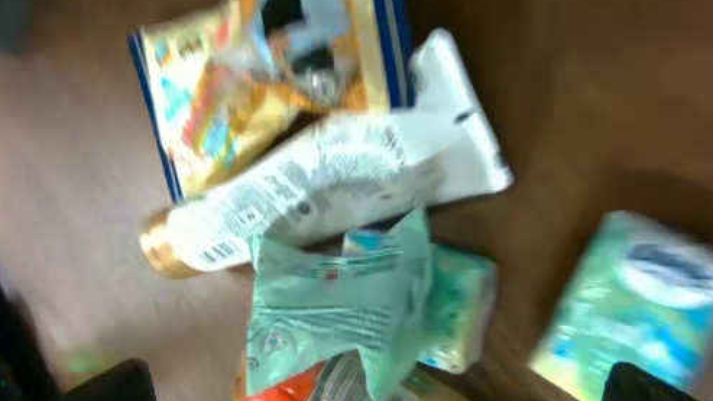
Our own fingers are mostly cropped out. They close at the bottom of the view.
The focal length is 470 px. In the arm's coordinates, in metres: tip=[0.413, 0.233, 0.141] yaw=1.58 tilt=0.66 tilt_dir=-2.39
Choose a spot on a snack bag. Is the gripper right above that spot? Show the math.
Snack bag: pixel (655, 294)
Spot straight below the gripper: (519, 299)
Offset right in the image ≈ 0.054 m
Offset up in the image ≈ 0.011 m
Image right, in the arm's axes = (cos(yaw), sin(yaw)) = (cos(1.58), sin(1.58)) = (-0.009, 1.000)
Image up, in the arm's axes = (-sin(yaw), cos(yaw)) = (-1.000, -0.009)
Move = offset right * image right + offset up * image up = 0.054 * (-0.009, 1.000) + 0.011 * (-1.000, -0.009) = (-0.011, 0.054) m
Target = tip + move = (0.413, 0.233) + (-0.011, 0.054) = (0.402, 0.287) m
Distance to move = sqrt((-0.011)^2 + 0.054^2) = 0.055 m
Lined up (within 0.02 m)? 0.055 >= 0.02, so no
